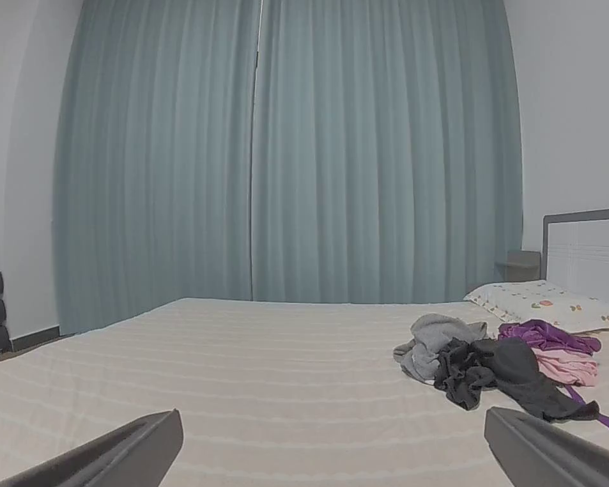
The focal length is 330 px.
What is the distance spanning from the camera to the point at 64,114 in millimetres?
2228

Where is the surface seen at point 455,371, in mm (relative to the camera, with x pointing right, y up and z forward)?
(335, -288, 664)

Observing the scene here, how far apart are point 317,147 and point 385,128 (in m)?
0.42

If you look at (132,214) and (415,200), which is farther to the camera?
(132,214)

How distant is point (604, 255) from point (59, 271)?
11.055 ft

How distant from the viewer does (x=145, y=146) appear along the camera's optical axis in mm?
2123

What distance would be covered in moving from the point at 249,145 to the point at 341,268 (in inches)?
37.23

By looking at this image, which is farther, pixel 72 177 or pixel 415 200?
pixel 72 177

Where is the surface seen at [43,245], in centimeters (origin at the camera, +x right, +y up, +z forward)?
(-199.8, 0.2, 218.3)

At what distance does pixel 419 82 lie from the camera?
1.87m

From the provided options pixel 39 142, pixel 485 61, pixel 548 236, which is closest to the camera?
pixel 548 236

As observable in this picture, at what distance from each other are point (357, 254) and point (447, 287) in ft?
1.93

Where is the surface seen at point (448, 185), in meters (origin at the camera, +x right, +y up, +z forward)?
(0.865, 0.356, 1.869)

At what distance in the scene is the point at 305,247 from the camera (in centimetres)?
198.4

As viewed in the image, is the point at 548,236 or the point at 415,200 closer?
the point at 548,236

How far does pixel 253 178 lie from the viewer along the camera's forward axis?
2.02 meters

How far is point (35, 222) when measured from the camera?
2100 millimetres

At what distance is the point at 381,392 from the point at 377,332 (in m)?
0.46

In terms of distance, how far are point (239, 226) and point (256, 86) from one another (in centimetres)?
90.0

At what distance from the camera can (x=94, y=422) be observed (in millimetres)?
506

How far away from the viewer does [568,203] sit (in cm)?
132.0

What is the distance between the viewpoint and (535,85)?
5.058ft

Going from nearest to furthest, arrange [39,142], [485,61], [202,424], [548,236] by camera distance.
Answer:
[202,424] → [548,236] → [485,61] → [39,142]
